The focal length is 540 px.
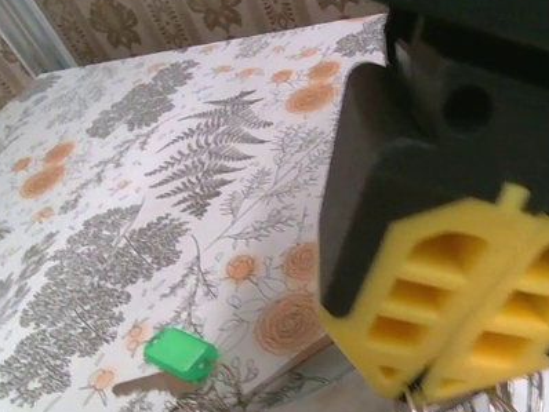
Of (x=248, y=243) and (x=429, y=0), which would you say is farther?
(x=248, y=243)

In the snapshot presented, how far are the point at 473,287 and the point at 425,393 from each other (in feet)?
0.12

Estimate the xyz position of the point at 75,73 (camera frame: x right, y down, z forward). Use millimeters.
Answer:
(-226, -151, 663)

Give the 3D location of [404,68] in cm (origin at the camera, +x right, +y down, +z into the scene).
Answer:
(2.1, -2.2, 8.4)

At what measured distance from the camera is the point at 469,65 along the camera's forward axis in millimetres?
60

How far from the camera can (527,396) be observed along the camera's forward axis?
19.6 centimetres

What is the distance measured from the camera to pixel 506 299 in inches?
3.44

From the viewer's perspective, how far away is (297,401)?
0.23m

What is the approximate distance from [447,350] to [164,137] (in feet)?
1.32

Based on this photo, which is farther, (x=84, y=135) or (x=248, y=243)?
(x=84, y=135)

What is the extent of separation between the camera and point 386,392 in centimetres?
10.8

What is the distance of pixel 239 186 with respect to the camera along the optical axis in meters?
0.38

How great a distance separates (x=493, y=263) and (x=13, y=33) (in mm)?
757

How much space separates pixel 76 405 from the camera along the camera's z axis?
0.921 feet

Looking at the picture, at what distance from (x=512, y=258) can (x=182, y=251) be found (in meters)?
0.28

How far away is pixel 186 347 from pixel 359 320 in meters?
0.19

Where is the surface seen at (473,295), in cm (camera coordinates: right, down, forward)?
(3.2, 1.4, 8.3)

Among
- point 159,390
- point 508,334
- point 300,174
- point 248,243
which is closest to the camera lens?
point 508,334

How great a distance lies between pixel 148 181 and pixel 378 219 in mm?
366

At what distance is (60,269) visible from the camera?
0.38 m

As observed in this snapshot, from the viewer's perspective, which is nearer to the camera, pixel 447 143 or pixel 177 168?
pixel 447 143

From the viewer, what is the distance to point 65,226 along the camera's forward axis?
1.368ft

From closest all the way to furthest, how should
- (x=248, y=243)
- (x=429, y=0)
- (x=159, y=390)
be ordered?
(x=429, y=0) < (x=159, y=390) < (x=248, y=243)
